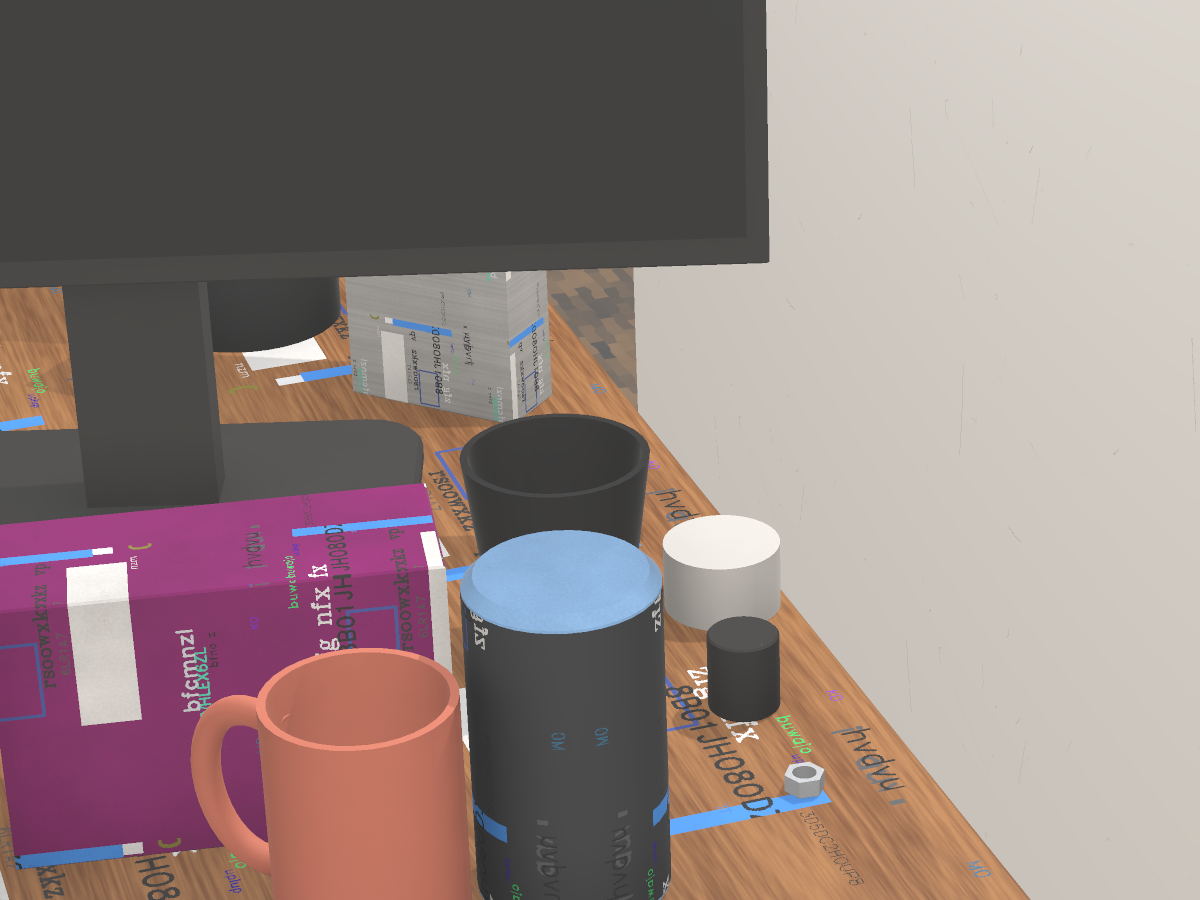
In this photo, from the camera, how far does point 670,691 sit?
1.25 meters

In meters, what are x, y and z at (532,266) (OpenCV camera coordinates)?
(-0.027, -0.073, 1.326)

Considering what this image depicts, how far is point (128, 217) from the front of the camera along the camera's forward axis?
131.6cm

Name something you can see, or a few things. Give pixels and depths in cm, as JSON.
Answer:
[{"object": "can", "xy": [567, 719], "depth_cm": 106.7}, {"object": "cap", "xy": [721, 570], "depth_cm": 127.9}]

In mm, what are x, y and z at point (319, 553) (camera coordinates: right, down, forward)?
(-96, 36, 1141)

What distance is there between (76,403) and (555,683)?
0.37 meters

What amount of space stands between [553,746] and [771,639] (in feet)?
0.56

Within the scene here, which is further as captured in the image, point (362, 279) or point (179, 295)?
point (362, 279)

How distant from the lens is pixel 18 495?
1396 millimetres

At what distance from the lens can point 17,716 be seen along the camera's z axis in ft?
3.70

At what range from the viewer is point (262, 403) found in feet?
4.90

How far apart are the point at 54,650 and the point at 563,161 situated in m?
0.31

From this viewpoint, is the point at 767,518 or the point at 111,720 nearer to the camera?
the point at 111,720

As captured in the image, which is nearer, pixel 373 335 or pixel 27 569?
pixel 27 569

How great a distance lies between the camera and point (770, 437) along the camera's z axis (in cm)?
191.0

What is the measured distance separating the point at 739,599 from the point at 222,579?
24.2cm

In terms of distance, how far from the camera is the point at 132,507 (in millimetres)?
1383

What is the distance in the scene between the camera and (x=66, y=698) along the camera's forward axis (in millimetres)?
1129
